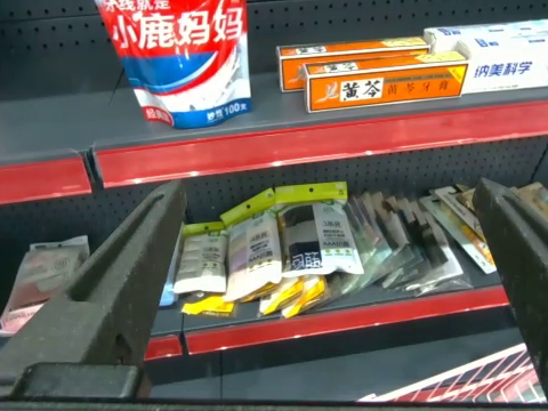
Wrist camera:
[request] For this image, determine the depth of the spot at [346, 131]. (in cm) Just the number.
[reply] 40.3
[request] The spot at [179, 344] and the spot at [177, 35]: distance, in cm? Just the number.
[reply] 53.4
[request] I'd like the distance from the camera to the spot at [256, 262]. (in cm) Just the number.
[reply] 70.0
